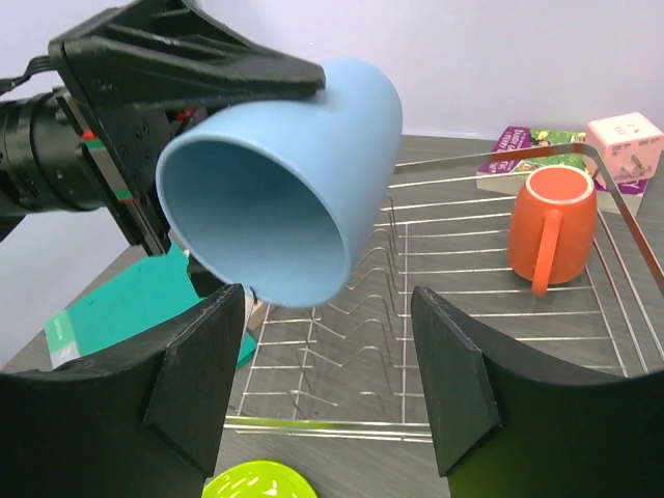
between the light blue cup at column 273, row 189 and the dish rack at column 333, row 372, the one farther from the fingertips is the dish rack.
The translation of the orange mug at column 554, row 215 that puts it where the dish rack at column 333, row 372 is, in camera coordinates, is 20.1 centimeters to the left, 17.0 centimeters down and 8.8 centimeters forward.
